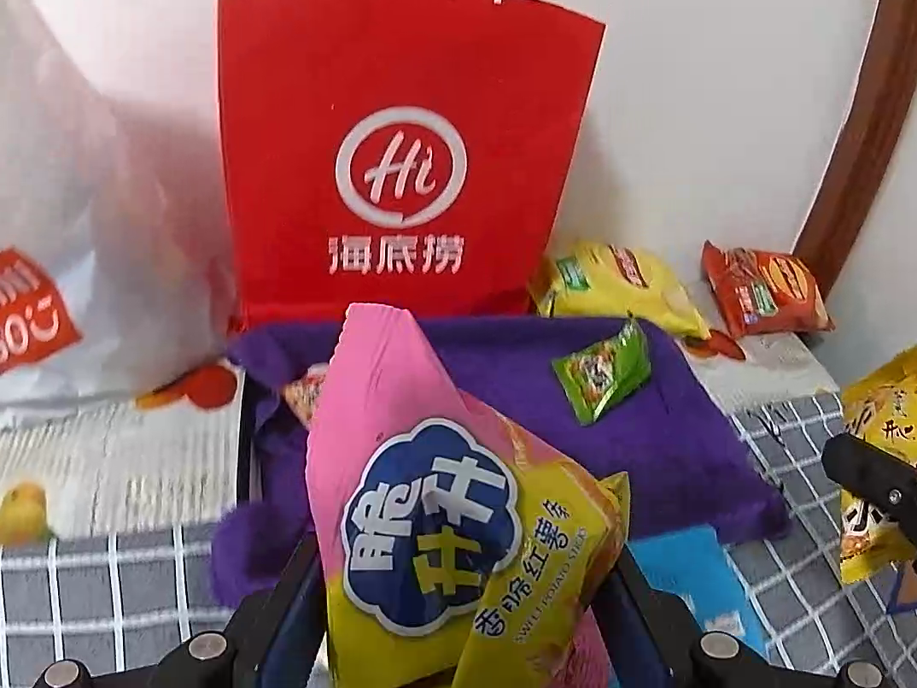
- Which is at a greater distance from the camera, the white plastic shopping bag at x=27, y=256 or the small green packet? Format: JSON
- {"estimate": "small green packet"}
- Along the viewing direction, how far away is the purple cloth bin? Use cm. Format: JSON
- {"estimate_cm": 35.4}
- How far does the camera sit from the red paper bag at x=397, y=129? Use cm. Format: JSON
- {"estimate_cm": 28.6}
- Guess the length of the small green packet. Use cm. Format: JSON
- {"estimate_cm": 7.3}
